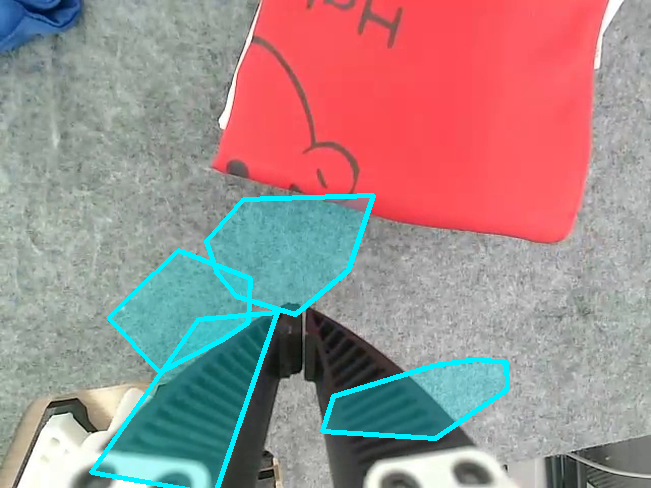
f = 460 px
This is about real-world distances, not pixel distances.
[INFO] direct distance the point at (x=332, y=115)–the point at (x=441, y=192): 2 in
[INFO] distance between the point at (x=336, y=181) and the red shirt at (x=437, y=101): 2 in
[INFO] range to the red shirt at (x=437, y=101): 7 in
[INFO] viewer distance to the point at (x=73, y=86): 9 in
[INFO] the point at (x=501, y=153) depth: 7 in
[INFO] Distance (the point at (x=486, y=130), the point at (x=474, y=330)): 6 in
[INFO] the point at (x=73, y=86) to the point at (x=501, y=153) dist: 8 in
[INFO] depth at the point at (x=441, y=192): 7 in
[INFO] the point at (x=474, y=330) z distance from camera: 11 in
